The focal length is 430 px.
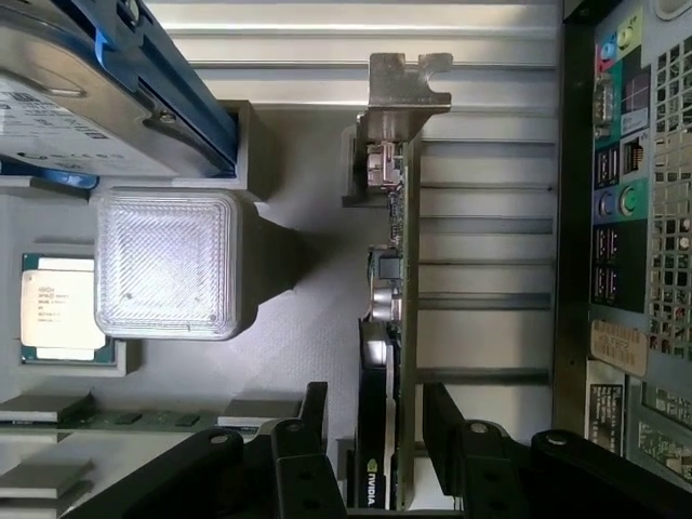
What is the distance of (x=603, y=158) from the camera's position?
0.189 meters

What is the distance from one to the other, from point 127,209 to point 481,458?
8.9 cm

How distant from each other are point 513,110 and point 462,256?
8.0 centimetres

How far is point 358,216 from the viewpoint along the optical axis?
21.6cm

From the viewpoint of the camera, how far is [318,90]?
22.0 cm

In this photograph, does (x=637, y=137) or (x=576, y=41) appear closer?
(x=637, y=137)

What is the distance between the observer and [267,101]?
0.722 ft

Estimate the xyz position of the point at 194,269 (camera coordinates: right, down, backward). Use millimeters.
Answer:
(-28, 1, -79)

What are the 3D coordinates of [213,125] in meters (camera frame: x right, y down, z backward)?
(-0.048, -0.050, -0.155)

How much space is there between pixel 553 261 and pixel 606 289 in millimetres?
35

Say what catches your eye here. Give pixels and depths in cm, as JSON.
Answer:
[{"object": "white block", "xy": [161, 261], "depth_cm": 7.9}, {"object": "silver bracket", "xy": [406, 80], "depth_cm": 9.6}, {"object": "gpu", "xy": [389, 281], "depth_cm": 14.6}, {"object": "processor chip", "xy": [58, 308], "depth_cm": 20.2}]

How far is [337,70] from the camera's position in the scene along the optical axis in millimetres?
220

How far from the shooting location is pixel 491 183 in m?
0.220

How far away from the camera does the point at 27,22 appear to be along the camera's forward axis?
0.261ft

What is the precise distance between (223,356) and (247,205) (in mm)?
151

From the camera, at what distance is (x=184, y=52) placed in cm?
22.1

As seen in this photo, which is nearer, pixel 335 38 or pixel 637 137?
pixel 637 137

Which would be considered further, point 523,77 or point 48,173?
point 523,77
